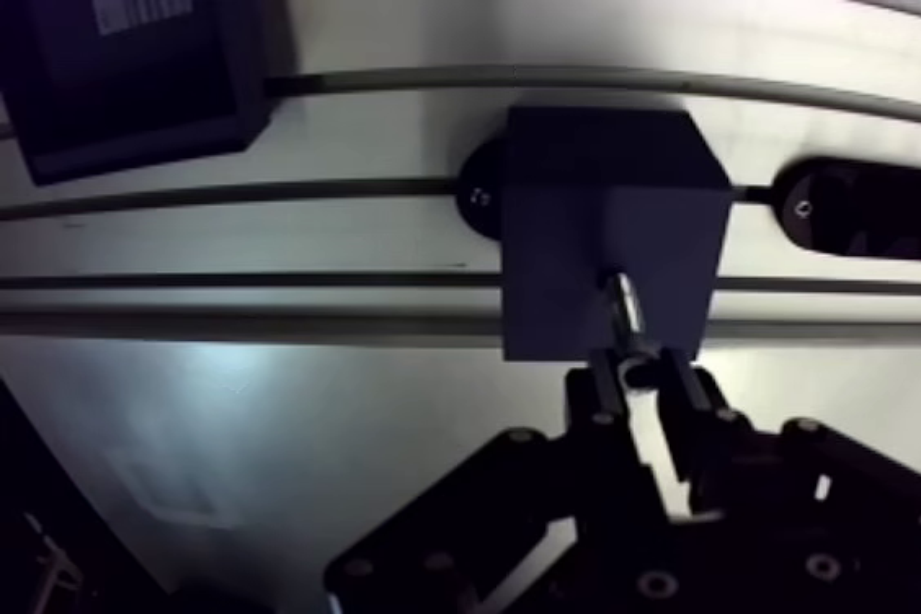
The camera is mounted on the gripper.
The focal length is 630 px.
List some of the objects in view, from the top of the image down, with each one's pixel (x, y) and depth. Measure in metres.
1. dark blue box: [88, 87]; 0.220 m
2. black oval plastic part: [479, 183]; 0.252 m
3. dark blue box: [588, 193]; 0.191 m

